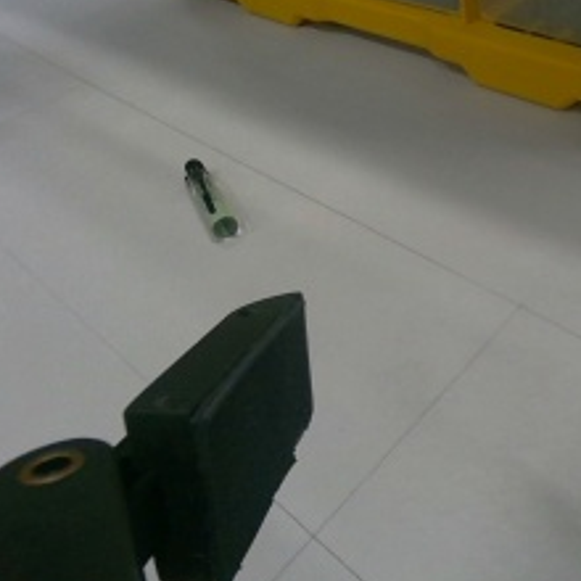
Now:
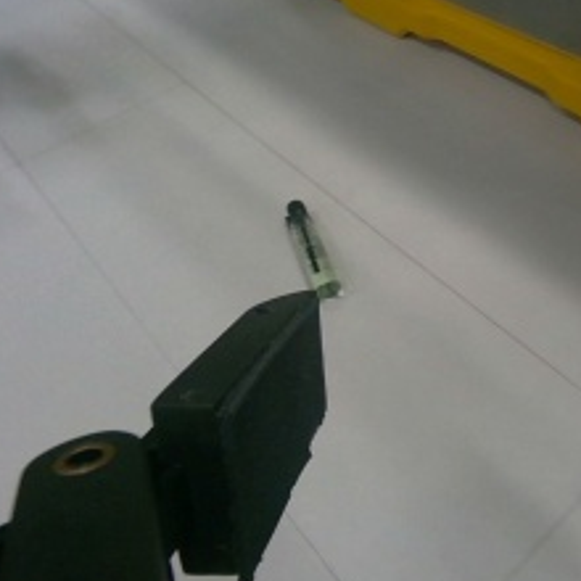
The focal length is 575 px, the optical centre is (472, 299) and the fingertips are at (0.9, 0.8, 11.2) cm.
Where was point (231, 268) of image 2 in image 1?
[132, 226]
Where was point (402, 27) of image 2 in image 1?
[295, 14]
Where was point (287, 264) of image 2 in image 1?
[189, 217]
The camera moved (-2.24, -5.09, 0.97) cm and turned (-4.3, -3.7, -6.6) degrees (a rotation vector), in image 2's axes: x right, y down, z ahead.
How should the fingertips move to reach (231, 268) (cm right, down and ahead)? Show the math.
In image 1: (132, 226)
Lens distortion: small
With the camera's turn undone = (132, 226) rotated by (4.3, 3.7, 6.6) degrees = (188, 149)
Parallax in y = 149 − 268 = -119 px
Pixels from centre = 149 − 299 = -150 px
Depth = (focal length × move down − pixels from centre × move ahead) ÷ parallax = (575 × (-5.09) − (-150) × 0.97) ÷ (-119) = (-2926.75 − (-145.5)) ÷ (-119) = -2781.25 ÷ (-119) = 23.4 cm
Right of the camera = (x − centre x) × depth ÷ focal length = (231 − 472) × 23.4 ÷ 575 = -9.8 cm
Down from the camera = (y − centre y) × depth ÷ focal length = (268 − 299) × 23.4 ÷ 575 = -1.3 cm
Offset = (right, down, depth) − fingertips = (-9.8, -1.3, 23.4) − (0.9, 0.8, 11.2) = (-10.7, -2.1, 12.2) cm
If I closed now, would that point be between the fingertips? no
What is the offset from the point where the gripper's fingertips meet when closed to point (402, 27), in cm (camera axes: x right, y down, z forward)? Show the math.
In image 1: (295, 14)
Lens distortion: small
With the camera's turn undone = (295, 14) rotated by (4.3, 3.7, 6.6) degrees = (365, -54)
Parallax in y = -54 − 27 = -81 px
Pixels from centre = -54 − 299 = -353 px
Depth = (focal length × move down − pixels from centre × move ahead) ÷ parallax = (575 × (-5.09) − (-353) × 0.97) ÷ (-81) = (-2926.75 − (-342.41)) ÷ (-81) = -2584.34 ÷ (-81) = 31.9 cm
Right of the camera = (x − centre x) × depth ÷ focal length = (402 − 472) × 31.9 ÷ 575 = -3.9 cm
Down from the camera = (y − centre y) × depth ÷ focal length = (27 − 299) × 31.9 ÷ 575 = -15.1 cm
Offset = (right, down, depth) − fingertips = (-3.9, -15.1, 31.9) − (0.9, 0.8, 11.2) = (-4.8, -15.9, 20.7) cm
If I closed now, would that point be between the fingertips? no
